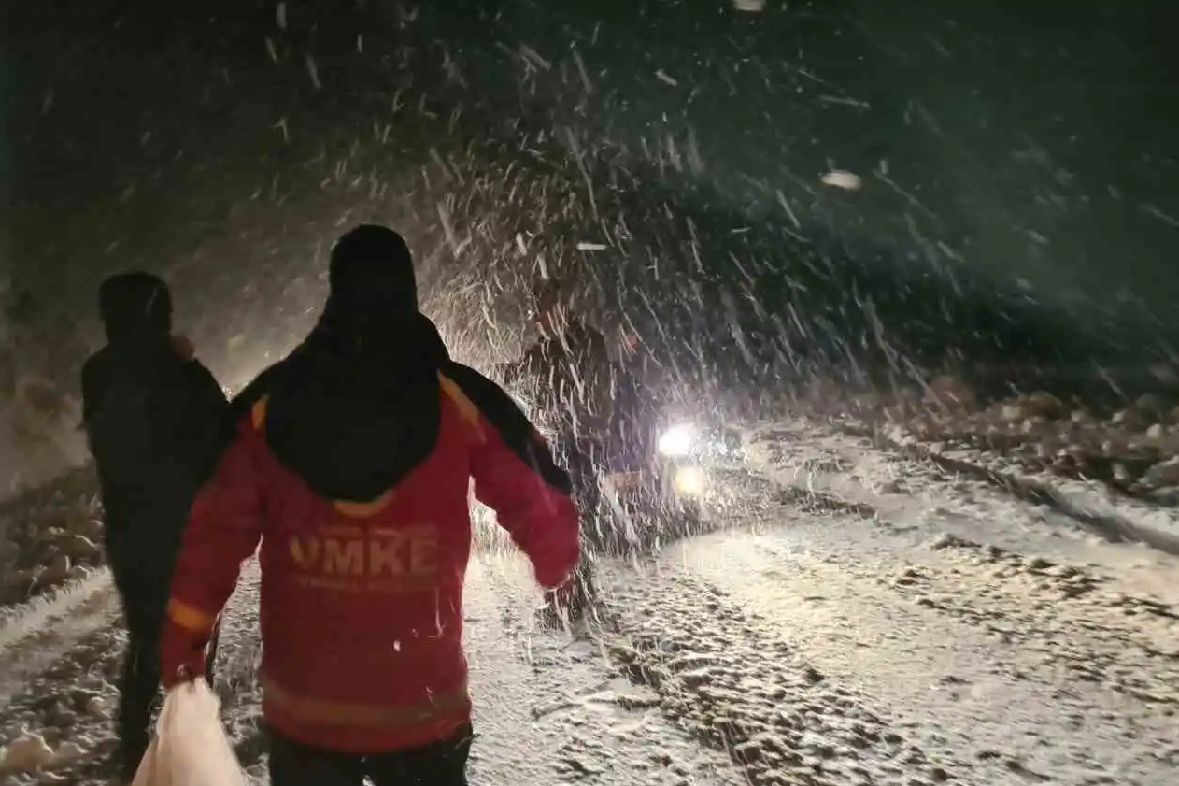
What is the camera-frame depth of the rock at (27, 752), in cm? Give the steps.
Edges: (3, 757), (55, 757)
Actual span across the view ≈ 21.6 cm
Span in pixels = 55 - 3 = 52 px
Focal length ≈ 920 px
Depth = focal length * actual span / span in pixels = 920 * 21.6 / 52 = 382.2 cm
